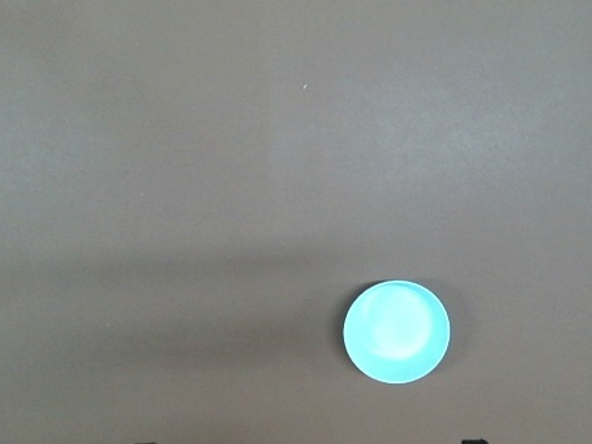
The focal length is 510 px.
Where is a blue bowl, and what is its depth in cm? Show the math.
Position in the image: (396, 322)
Edge pixels: (343, 332), (448, 332)
Span in the image = 448 - 343 = 105 px
Physical span ≈ 12.2 cm
Depth = focal length * physical span / span in the image = 510 * 12.2 / 105 = 59.3 cm
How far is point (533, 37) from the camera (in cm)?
55.7
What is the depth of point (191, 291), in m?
0.612
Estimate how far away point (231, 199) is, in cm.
59.3
